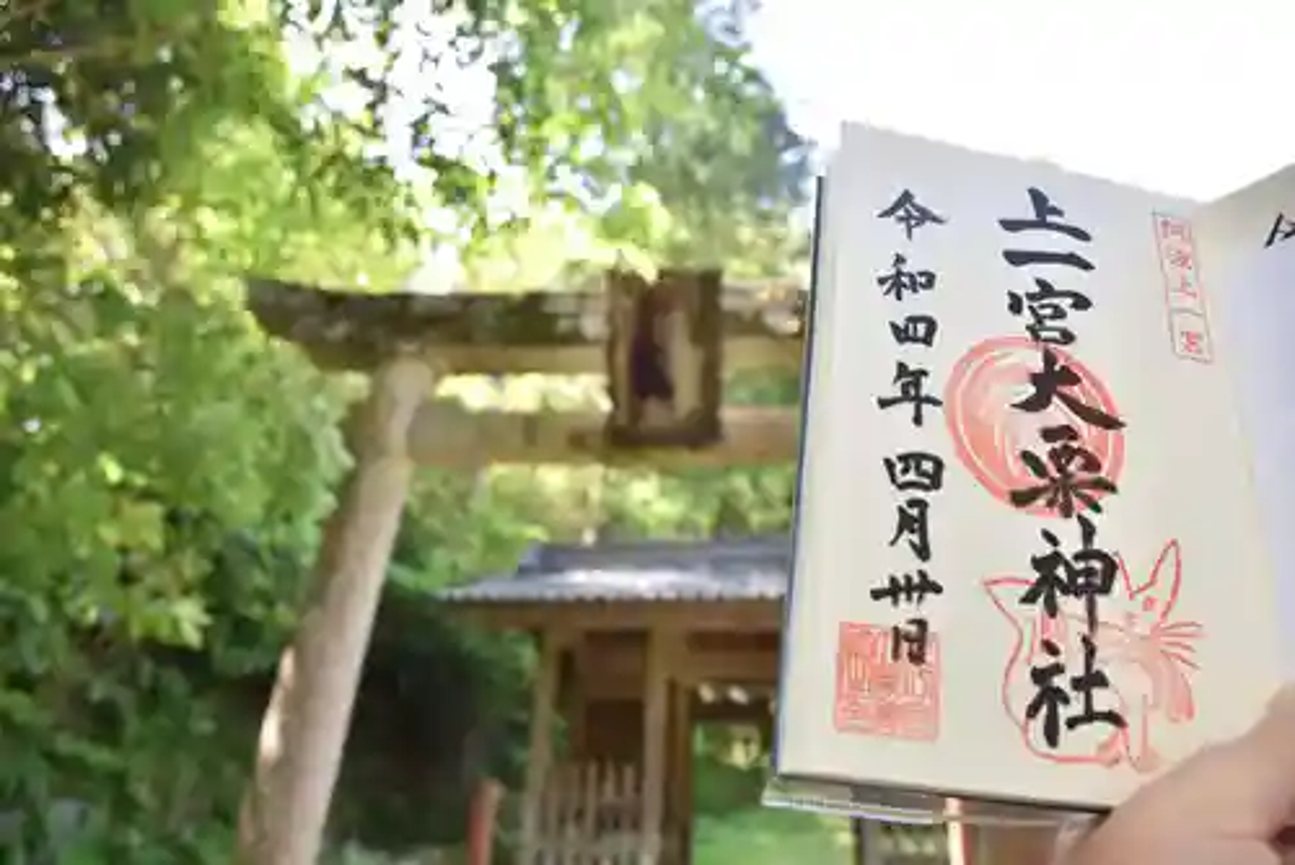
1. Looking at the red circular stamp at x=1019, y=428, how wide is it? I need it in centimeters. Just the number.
4.7
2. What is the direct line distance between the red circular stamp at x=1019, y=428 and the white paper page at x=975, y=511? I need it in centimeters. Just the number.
2.6
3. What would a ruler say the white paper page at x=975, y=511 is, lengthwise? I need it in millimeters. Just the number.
161
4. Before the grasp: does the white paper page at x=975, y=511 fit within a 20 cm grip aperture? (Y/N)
Y
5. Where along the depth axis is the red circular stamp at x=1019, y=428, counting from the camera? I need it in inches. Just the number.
21.8
